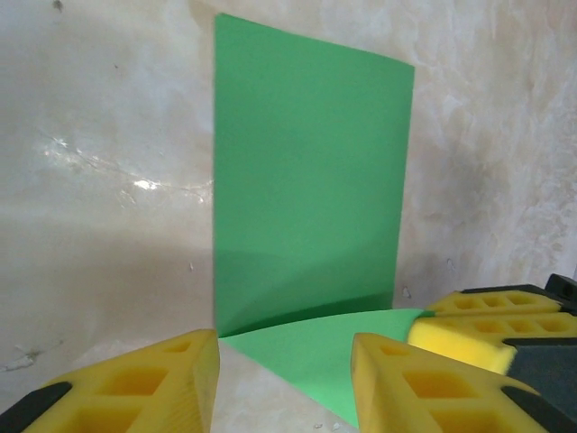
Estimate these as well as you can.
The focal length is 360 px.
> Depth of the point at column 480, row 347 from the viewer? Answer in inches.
5.2 in
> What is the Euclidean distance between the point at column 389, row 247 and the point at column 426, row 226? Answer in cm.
3.7 cm
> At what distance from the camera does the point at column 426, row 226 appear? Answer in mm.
204 mm
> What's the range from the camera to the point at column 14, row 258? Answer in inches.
3.2 in
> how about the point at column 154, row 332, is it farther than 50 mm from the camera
Yes
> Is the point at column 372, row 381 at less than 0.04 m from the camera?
No
